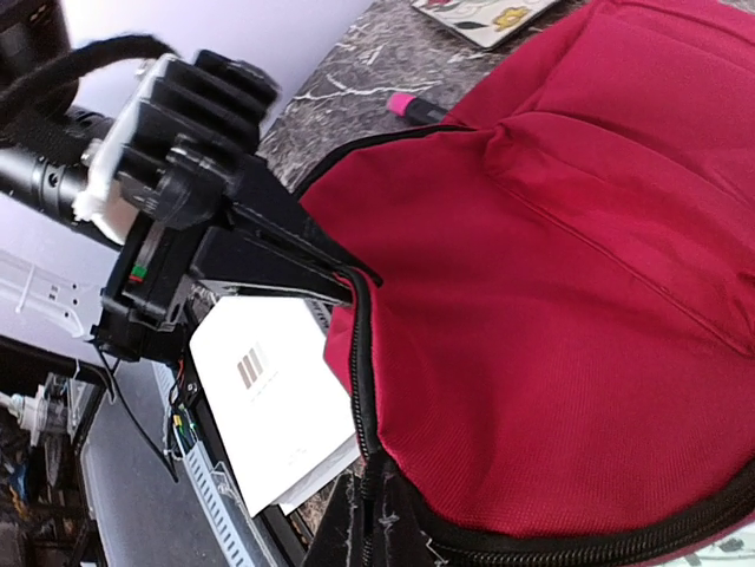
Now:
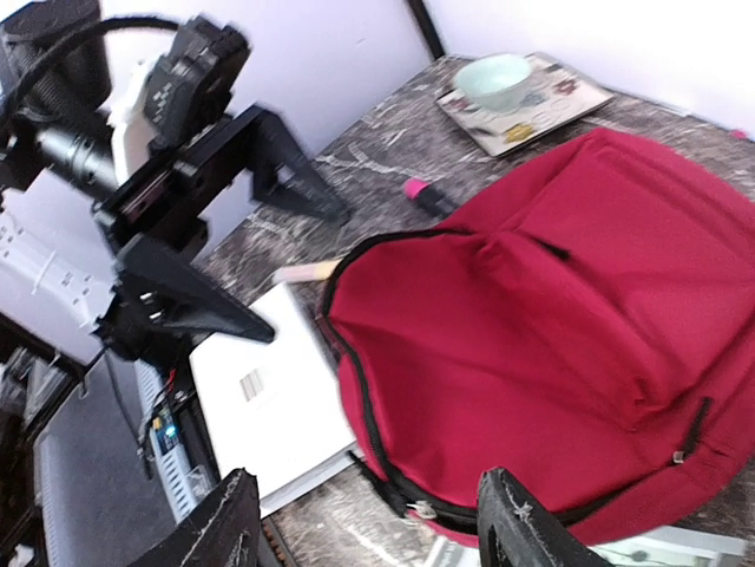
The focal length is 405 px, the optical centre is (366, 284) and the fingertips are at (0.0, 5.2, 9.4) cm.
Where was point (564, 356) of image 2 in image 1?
[627, 260]
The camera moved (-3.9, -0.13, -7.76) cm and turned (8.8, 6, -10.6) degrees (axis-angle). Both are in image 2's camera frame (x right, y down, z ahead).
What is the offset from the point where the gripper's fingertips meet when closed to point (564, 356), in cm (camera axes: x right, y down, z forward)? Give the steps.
Same point in image 1: (627, 260)
Lens distortion: too large to triangulate
Depth ≈ 29.3 cm
Right of the camera ≈ 15.8 cm
Down from the camera ≈ 5.7 cm
From the fingertips = (right, down, depth) − fingertips = (15.8, 5.7, 29.3) − (0.0, 5.2, 9.4) = (15.8, 0.5, 19.9) cm
If I closed now, would that point be between the fingertips? no
